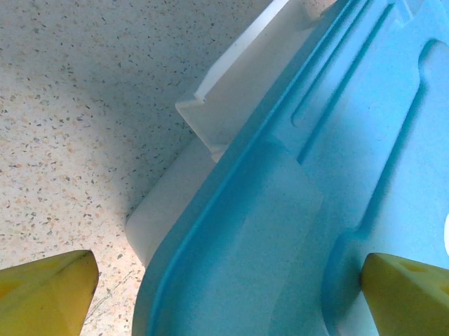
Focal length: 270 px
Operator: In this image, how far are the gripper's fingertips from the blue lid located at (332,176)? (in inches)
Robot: 1.8
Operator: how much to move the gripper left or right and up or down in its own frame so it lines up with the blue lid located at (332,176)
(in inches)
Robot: right by 1.4 and up by 1.1
